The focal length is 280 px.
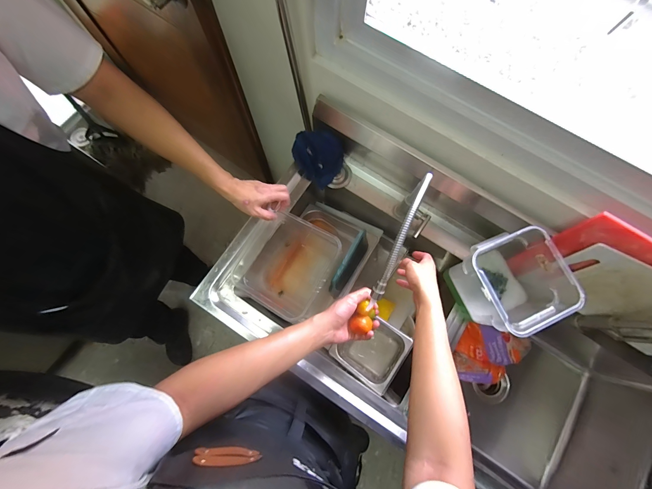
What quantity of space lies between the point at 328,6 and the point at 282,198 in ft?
1.27

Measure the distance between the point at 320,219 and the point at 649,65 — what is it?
229.7cm

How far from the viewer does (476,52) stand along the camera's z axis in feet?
6.70

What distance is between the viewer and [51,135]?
1.492ft

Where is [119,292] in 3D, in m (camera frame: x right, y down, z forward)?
(-0.546, 0.127, 0.739)

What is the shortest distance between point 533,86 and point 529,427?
2171 mm

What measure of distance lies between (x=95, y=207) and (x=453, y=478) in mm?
734

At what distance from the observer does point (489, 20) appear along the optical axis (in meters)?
2.08

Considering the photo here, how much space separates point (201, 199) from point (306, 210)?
0.97m

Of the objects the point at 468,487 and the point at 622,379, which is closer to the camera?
the point at 468,487

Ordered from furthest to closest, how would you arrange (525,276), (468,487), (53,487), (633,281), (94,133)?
(94,133) → (525,276) → (633,281) → (468,487) → (53,487)

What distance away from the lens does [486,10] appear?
2.11m

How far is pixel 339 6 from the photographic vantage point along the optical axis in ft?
1.76

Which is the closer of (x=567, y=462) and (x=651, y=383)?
(x=651, y=383)

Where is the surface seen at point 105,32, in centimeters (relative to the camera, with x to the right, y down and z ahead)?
(-99.4, -95.8, 126.4)

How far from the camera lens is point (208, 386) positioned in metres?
0.39

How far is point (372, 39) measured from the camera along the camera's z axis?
1.956ft

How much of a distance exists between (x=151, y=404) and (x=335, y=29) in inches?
28.06

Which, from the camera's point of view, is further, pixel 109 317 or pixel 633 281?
pixel 109 317

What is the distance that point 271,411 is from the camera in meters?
0.53

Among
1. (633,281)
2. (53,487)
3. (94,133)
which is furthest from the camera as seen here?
(94,133)

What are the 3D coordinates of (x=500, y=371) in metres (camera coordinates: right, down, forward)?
(0.512, 0.374, 0.821)

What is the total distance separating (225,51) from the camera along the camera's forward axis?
2.685 ft
